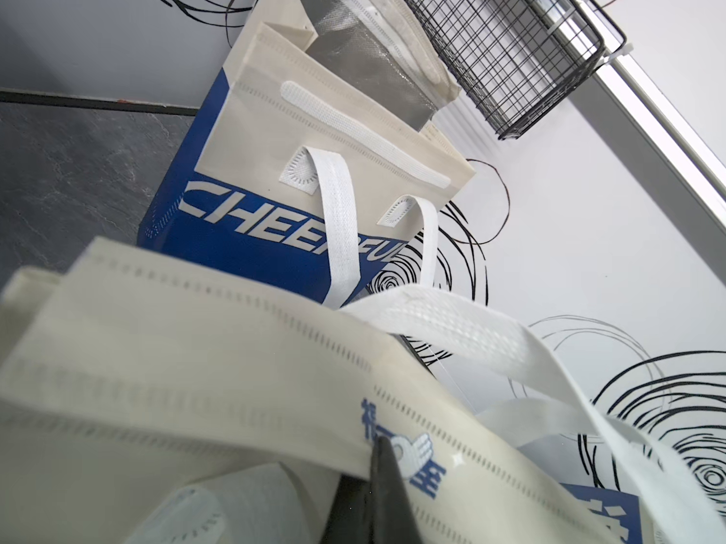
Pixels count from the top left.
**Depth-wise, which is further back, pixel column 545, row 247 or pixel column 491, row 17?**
pixel column 545, row 247

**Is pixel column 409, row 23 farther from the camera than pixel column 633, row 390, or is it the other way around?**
pixel column 633, row 390

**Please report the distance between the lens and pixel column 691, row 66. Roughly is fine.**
33 cm

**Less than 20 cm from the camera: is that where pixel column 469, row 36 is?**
no

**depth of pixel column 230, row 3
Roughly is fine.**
48 cm

